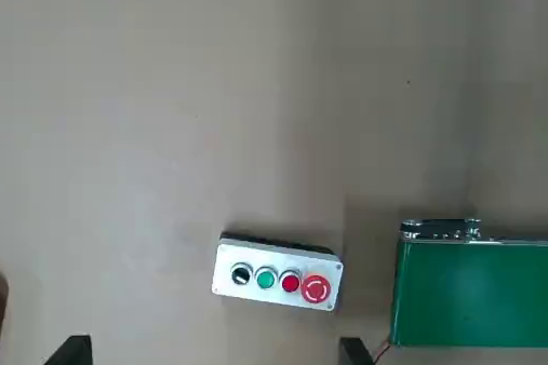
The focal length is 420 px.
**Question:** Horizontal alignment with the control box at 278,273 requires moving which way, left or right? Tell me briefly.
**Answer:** Hmm, right.

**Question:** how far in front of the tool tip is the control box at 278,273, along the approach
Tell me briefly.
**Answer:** The control box at 278,273: 39.8 centimeters.

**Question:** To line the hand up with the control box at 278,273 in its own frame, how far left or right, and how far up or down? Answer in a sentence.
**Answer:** Shift 5.2 centimeters right and 8.8 centimeters down.

